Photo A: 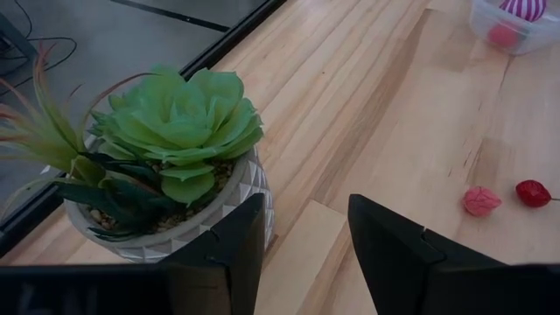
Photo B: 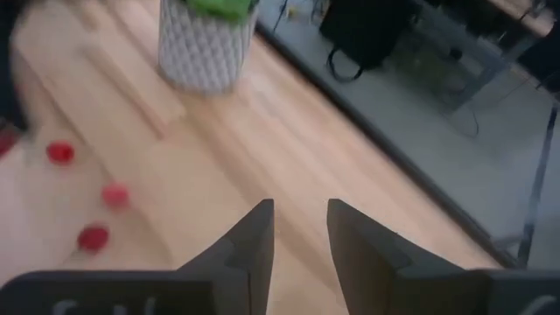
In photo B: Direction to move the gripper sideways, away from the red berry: right.
